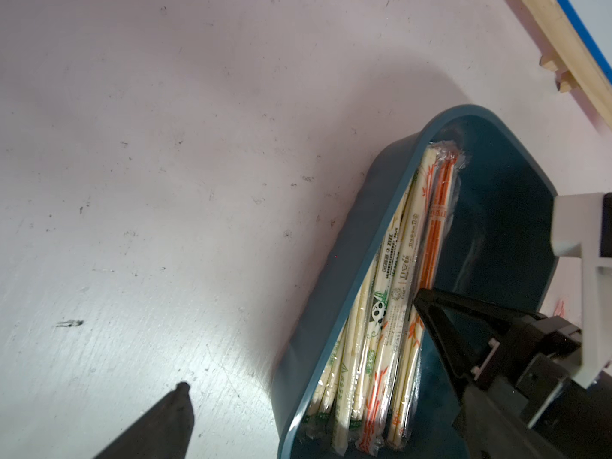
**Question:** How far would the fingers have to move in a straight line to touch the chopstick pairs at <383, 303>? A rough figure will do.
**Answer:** 14 cm.

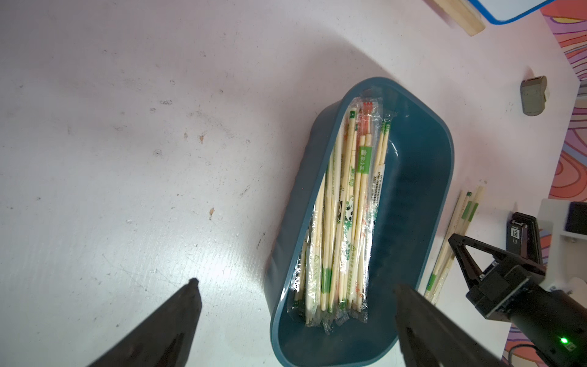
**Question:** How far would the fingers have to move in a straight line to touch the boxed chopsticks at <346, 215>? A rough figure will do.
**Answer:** 14 cm.

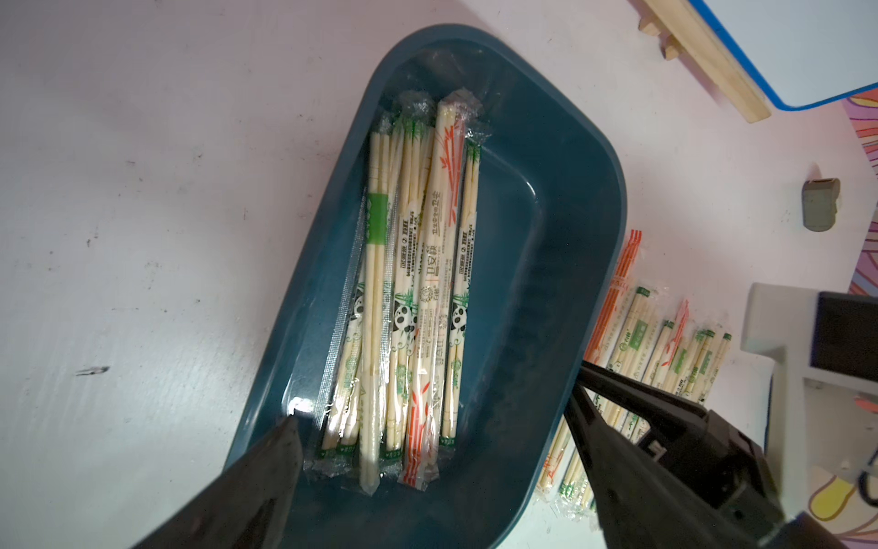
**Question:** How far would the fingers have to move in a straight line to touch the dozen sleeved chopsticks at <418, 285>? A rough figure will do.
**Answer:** 11 cm.

